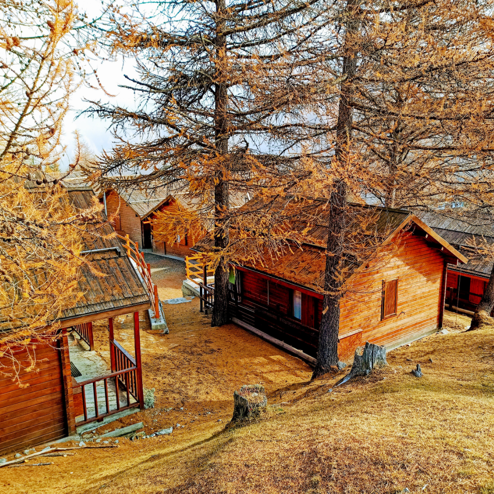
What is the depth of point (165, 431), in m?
8.656
